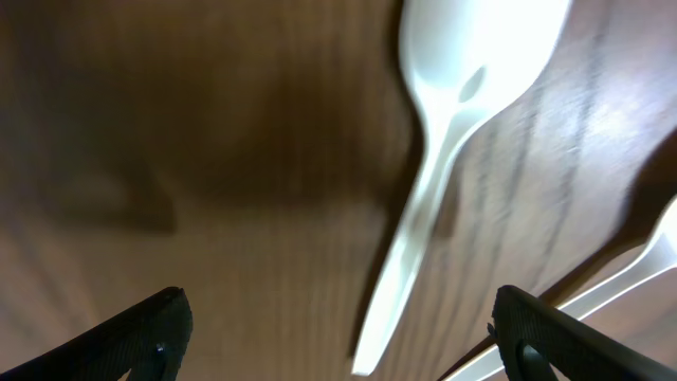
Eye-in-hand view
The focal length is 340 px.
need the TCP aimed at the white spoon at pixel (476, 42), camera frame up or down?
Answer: Up
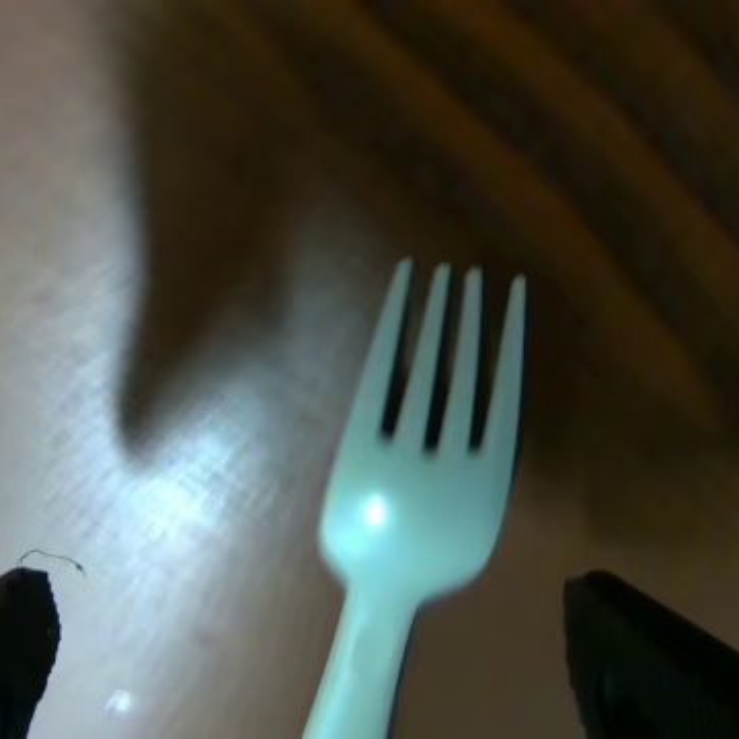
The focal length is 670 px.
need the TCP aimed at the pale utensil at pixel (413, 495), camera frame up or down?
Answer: Up
